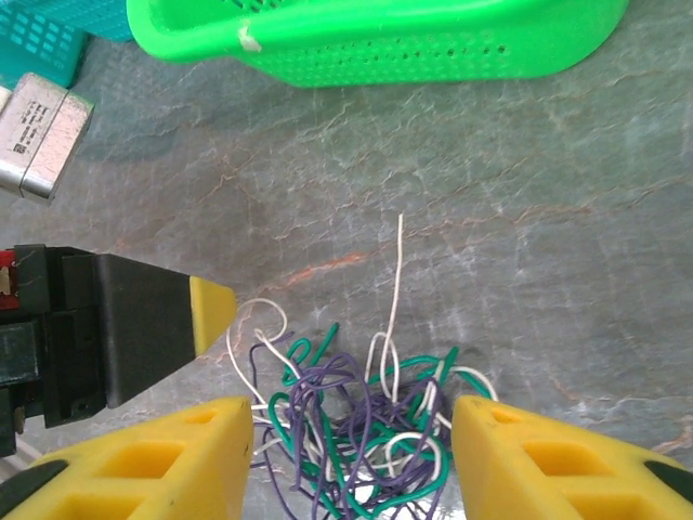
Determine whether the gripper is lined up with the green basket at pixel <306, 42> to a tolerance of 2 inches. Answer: no
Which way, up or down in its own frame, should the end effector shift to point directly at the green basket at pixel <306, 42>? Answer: up
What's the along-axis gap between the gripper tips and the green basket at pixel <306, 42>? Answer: 108 millimeters
